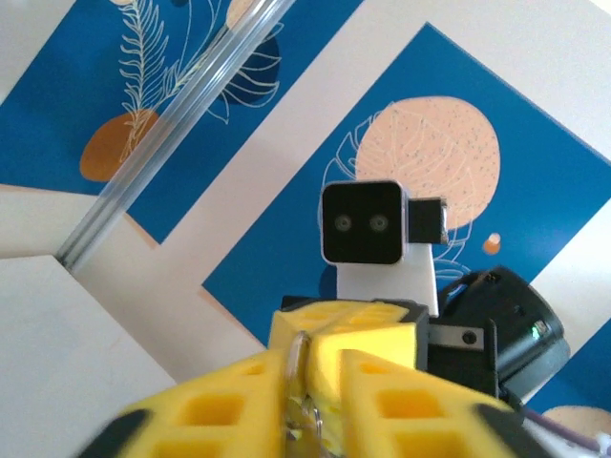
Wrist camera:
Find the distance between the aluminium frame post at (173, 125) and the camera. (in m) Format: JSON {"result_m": 0.685}
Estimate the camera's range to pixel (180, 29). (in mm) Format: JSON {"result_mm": 569}
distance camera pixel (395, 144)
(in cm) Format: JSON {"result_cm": 64.9}
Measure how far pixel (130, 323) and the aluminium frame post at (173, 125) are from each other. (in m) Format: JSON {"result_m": 0.387}
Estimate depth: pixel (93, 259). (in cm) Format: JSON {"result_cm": 73.6}
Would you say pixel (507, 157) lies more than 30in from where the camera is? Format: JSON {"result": false}
